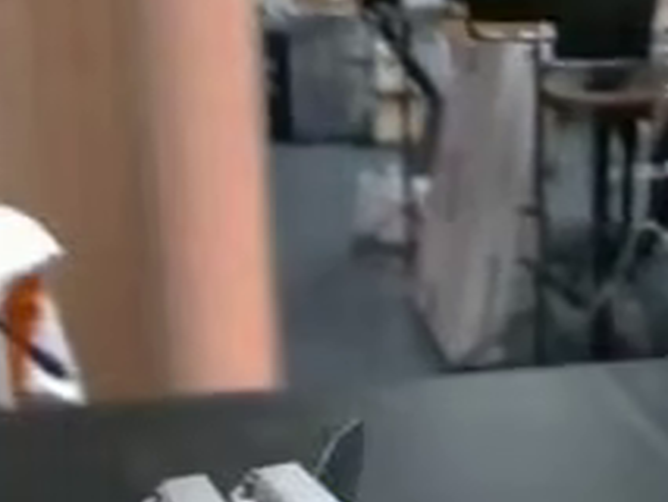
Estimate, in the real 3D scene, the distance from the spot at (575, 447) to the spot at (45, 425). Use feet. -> around 1.0 ft
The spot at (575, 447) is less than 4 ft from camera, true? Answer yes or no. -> yes
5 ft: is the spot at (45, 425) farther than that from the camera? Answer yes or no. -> no
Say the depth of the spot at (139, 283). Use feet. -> around 6.6 ft
